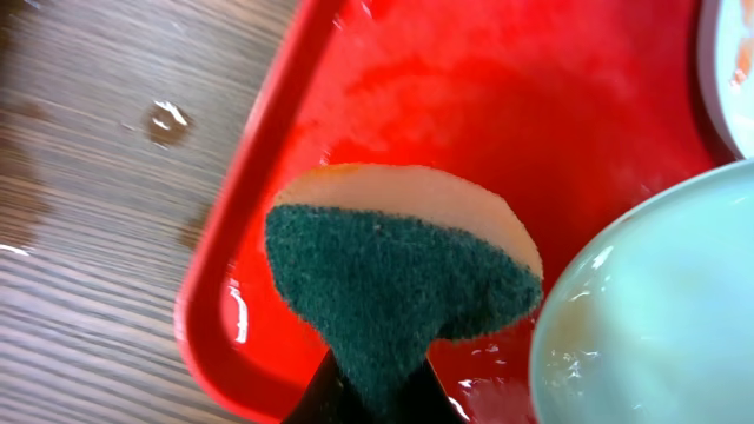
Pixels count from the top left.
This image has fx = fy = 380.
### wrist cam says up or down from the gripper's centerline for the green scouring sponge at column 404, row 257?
up

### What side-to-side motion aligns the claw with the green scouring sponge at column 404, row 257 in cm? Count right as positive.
+0.6

